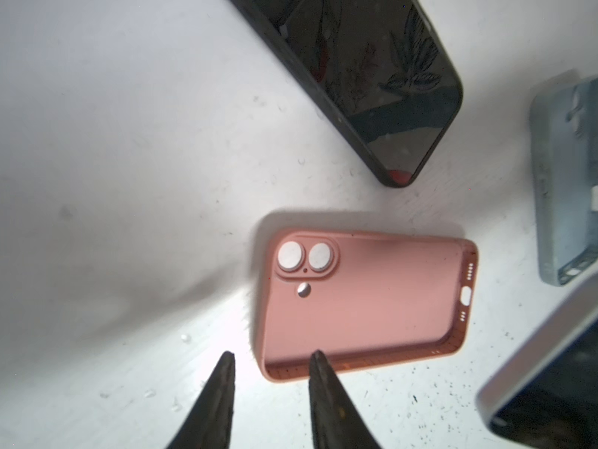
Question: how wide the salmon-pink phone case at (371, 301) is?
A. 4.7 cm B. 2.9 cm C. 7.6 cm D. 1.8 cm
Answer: C.

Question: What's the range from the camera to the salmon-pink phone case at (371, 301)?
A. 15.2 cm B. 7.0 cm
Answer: A.

